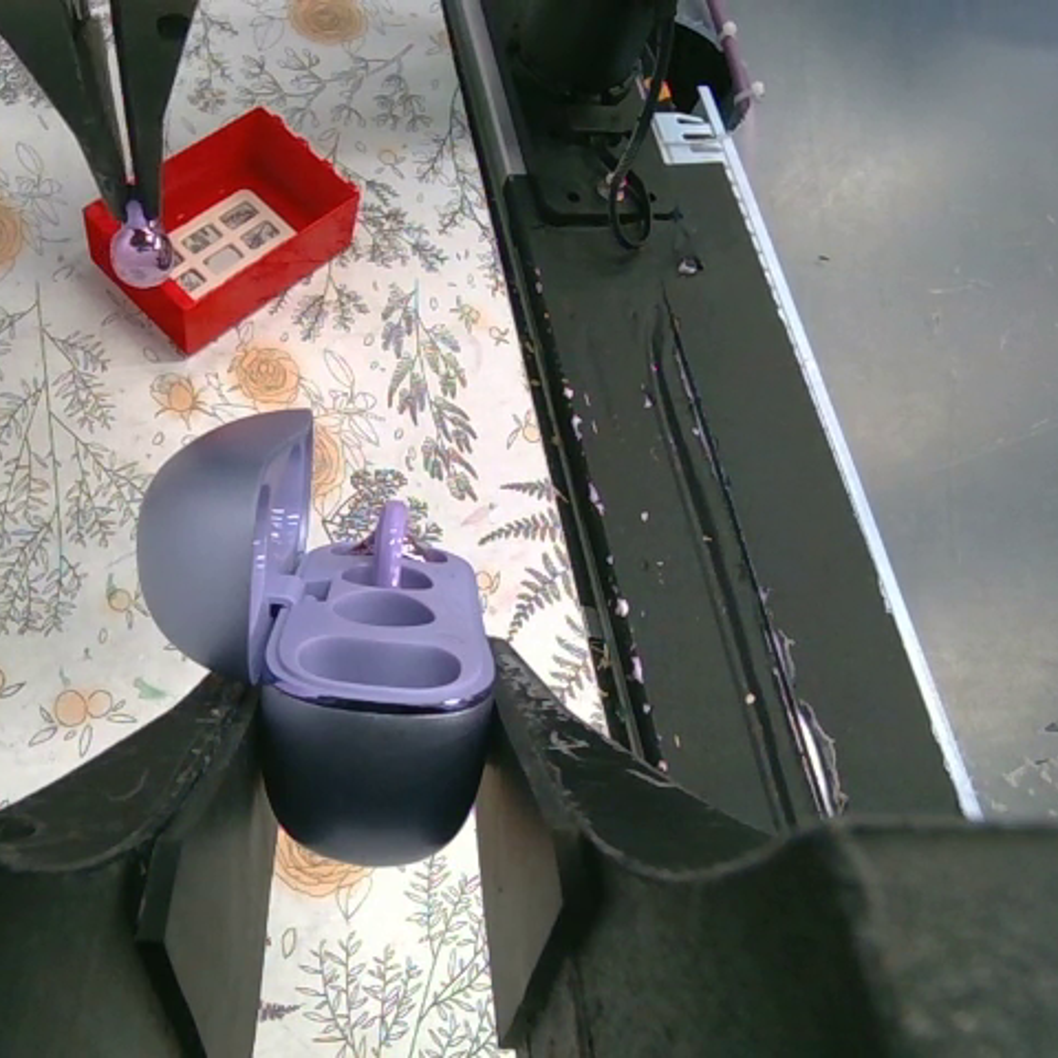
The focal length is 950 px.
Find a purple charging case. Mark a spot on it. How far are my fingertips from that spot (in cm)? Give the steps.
Where the fingertips would meet: at (376, 658), depth ~ 14.9 cm
Purple charging case: at (342, 622), depth ~ 11.5 cm
Ahead = object depth - fingertip depth = 11.5 - 14.9 = -3.4 cm
Right of the fingertips ~ -0.4 cm
Down from the fingertips ~ -0.9 cm
Distance = sqrt(ahead**2 + right**2 + down**2) = sqrt((-3.4)**2 + (-0.4)**2 + (-0.9)**2) = 3.5 cm
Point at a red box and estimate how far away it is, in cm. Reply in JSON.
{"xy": [252, 155], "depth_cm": 42.6}
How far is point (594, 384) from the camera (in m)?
0.424
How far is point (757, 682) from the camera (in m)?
0.378
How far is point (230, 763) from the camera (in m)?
0.095
